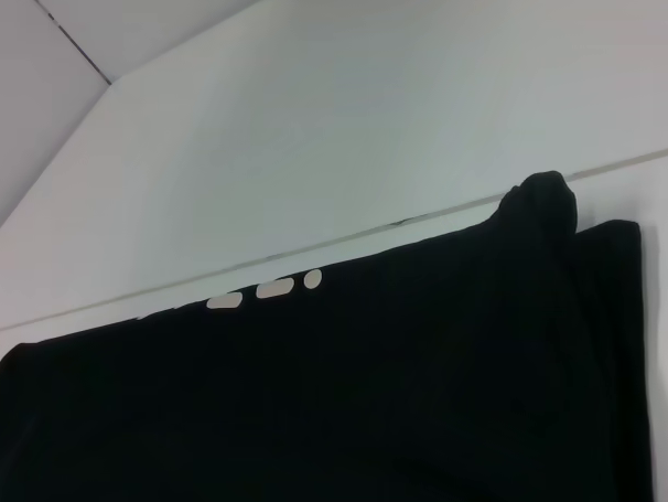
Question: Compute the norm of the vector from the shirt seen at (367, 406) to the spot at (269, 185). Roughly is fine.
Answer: Roughly 295 millimeters

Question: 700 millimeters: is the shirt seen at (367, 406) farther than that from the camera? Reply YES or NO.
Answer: NO

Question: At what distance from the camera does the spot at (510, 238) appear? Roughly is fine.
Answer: Roughly 362 millimeters

